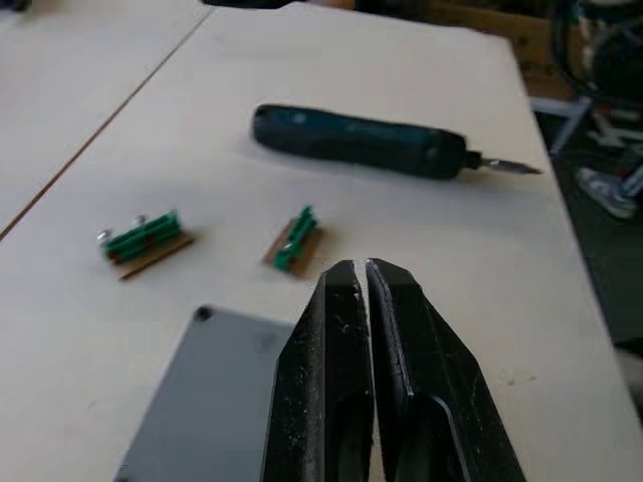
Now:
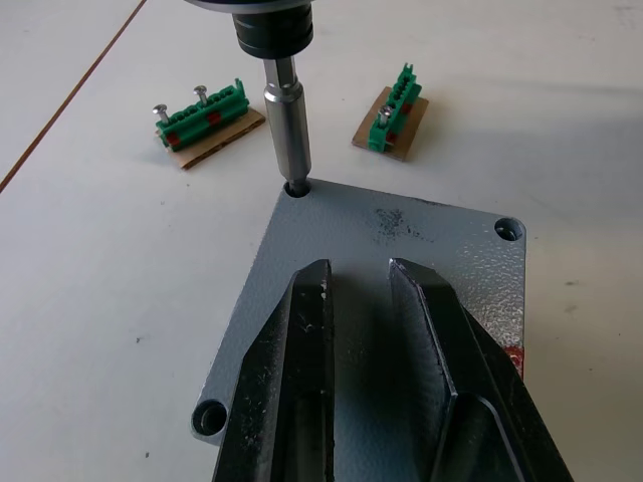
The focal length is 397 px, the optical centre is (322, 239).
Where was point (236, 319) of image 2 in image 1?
[150, 411]
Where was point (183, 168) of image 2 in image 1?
[122, 278]
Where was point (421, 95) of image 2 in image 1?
[316, 228]
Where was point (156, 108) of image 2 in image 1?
[103, 232]
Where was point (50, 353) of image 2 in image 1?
out of view
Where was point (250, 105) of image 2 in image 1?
[181, 230]
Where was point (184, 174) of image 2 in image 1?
[123, 283]
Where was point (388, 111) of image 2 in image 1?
[289, 243]
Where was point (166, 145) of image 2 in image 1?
[109, 258]
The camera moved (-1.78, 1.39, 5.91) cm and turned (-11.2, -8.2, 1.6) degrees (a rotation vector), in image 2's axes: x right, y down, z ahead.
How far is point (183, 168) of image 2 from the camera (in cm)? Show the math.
Match in image 1: (122, 278)
Lens distortion: small
Without the rotation = (122, 278) rotated by (11.2, 8.2, -1.6) degrees = (189, 205)
Shift in y = 205 - 168 = 37 px
Pixels from centre = 205 - 239 = -34 px
Depth = (focal length × move down - pixels from centre × move ahead) / shift = (397 × 1.39 - (-34) × 5.91) / 37 = (551.83 - (-200.94)) / 37 = 752.77 / 37 = 20.3 cm
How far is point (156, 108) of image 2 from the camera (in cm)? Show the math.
Match in image 1: (103, 232)
Lens distortion: small
Without the rotation = (103, 232) rotated by (11.2, 8.2, -1.6) degrees = (167, 161)
Shift in y = 161 - 108 = 53 px
Pixels from centre = 161 - 239 = -78 px
Depth = (focal length × move down - pixels from centre × move ahead) / shift = (397 × 1.39 - (-78) × 5.91) / 53 = (551.83 - (-460.98)) / 53 = 1012.81 / 53 = 19.1 cm
